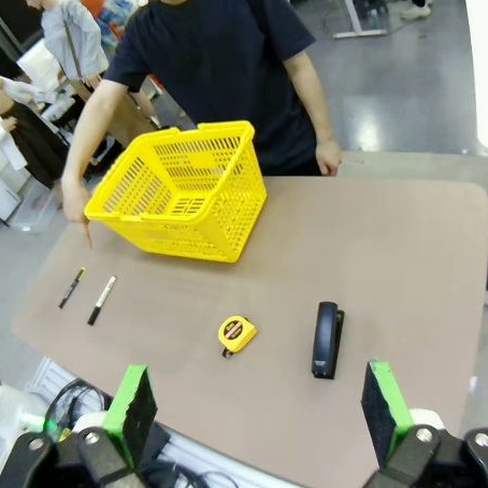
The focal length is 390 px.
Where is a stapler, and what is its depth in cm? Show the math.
Pixel: (327, 339)
Edge pixels: (321, 378), (332, 302)
Span in the image = sqrt((332 - 321)^2 + (378 - 302)^2) = 77 px
Actual span ≈ 12.0 cm
Distance from the camera = focal length * actual span / span in the image = 390 * 12.0 / 77 = 60.8 cm
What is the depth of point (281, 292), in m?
0.712
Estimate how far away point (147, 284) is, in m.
0.870
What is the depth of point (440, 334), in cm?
54.5
